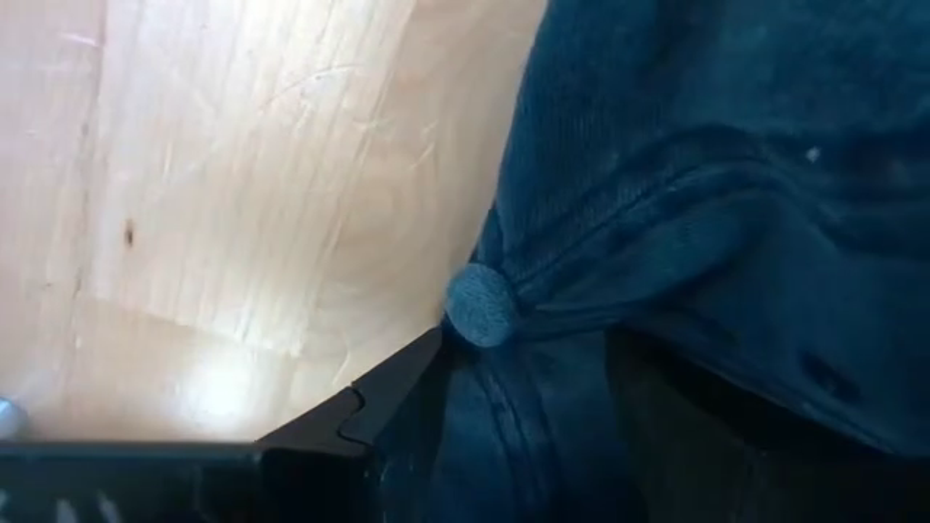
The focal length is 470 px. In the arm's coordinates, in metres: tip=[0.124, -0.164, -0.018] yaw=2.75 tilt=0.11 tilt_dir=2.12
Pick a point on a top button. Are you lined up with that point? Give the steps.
Top button: pixel (477, 304)
Going straight down, the gripper lands at: (512, 348)
Gap right in the image ≈ -0.009 m
Gap up in the image ≈ 0.014 m
Image right, in the arm's axes = (cos(yaw), sin(yaw)) = (cos(2.75), sin(2.75)) = (-0.924, 0.382)
Image up, in the arm's axes = (-sin(yaw), cos(yaw)) = (-0.382, -0.924)
Move = gap right × image right + gap up × image up = -0.009 × (-0.924, 0.382) + 0.014 × (-0.382, -0.924) = (0.003, -0.016) m
Goal = tip + move = (0.124, -0.164) + (0.003, -0.016) = (0.127, -0.180) m
Length of the move = √(0.003² + (-0.016)²) = 0.016 m
Lined up (within 0.02 m)? 0.016 < 0.02, so yes
